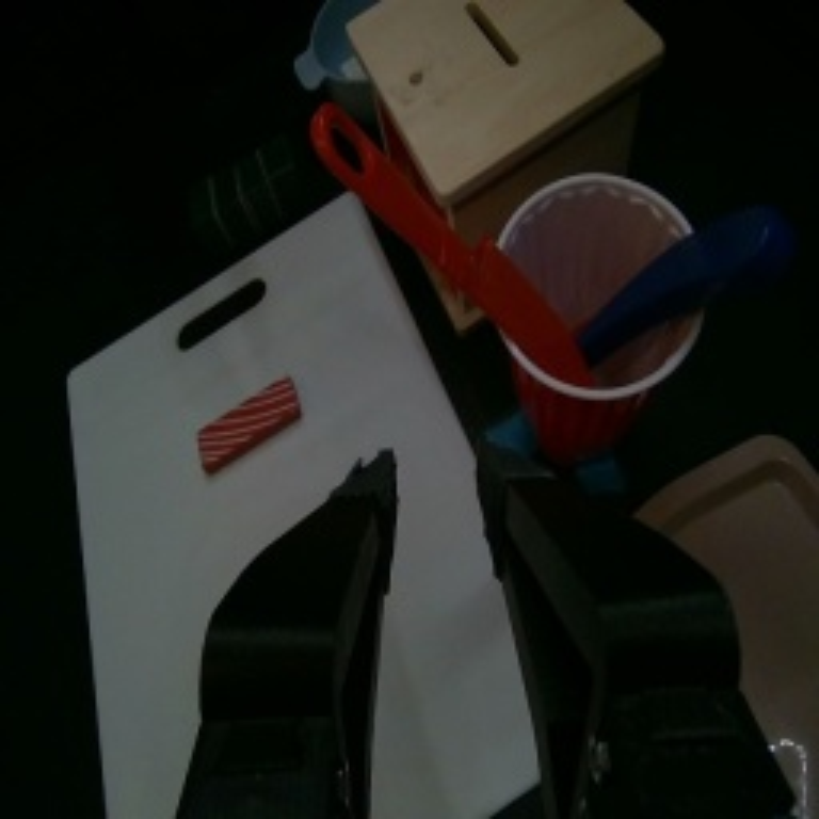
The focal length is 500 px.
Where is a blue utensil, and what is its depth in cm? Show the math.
Location: (686, 273)
Opposite edges: (668, 250), (695, 308)
Size in pixels = √((695 - 668)² + (308 - 250)²) = 64 px
Real size ≈ 2.6 cm
Distance from the camera = focal length · real size / size in pixels = 500 · 2.6 / 64 = 20.3 cm
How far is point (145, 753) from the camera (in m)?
0.309
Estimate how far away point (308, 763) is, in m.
0.067
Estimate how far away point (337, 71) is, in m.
0.484
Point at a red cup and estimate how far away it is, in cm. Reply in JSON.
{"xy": [590, 289], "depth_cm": 30.8}
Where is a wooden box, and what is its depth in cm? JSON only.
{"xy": [513, 97], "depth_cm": 30.2}
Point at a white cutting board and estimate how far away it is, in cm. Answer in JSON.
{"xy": [190, 593], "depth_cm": 34.2}
